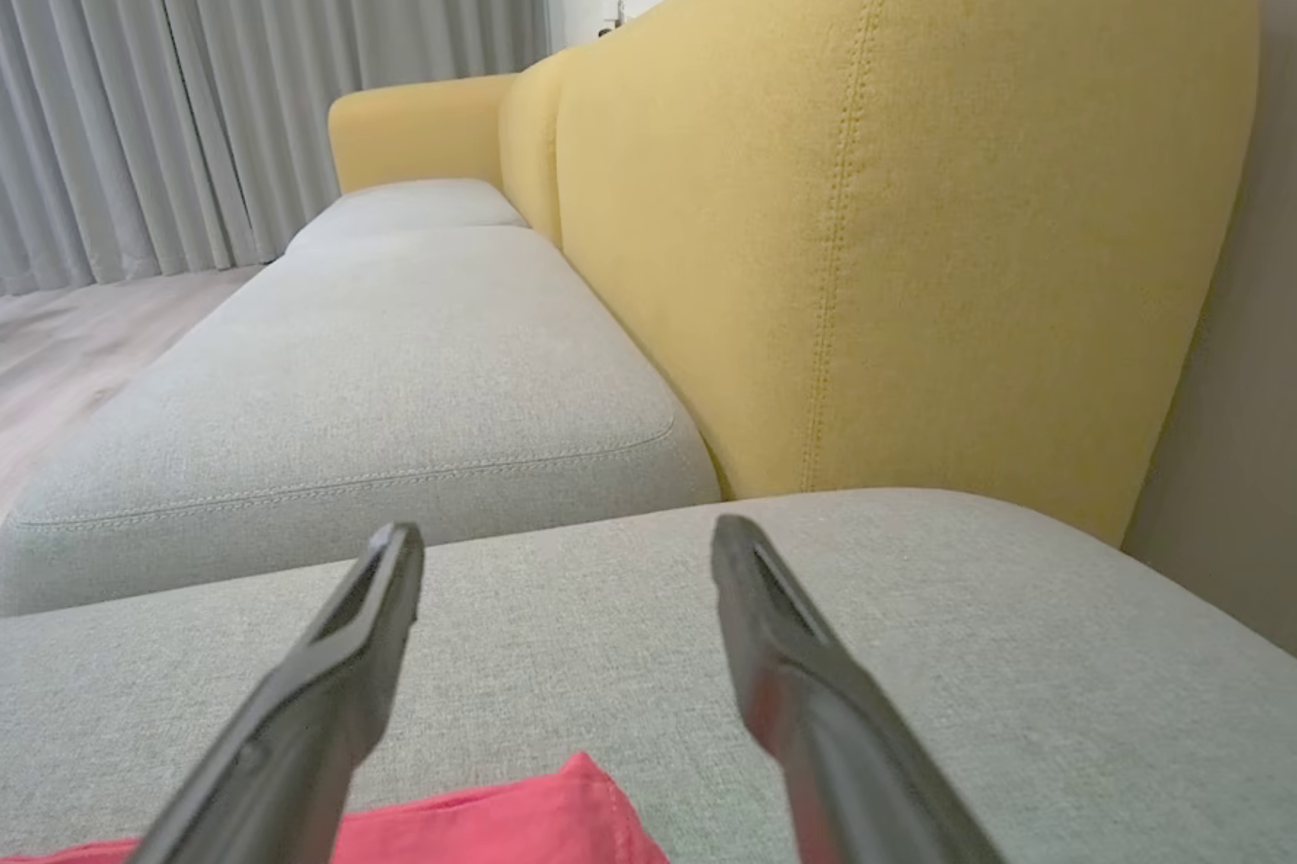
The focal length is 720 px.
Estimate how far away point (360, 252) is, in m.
1.19
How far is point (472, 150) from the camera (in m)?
2.50
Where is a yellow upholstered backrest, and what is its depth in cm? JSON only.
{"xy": [902, 137], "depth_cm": 39.9}
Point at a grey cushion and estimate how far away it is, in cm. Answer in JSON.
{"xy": [417, 385], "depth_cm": 59.9}
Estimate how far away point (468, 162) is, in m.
2.52
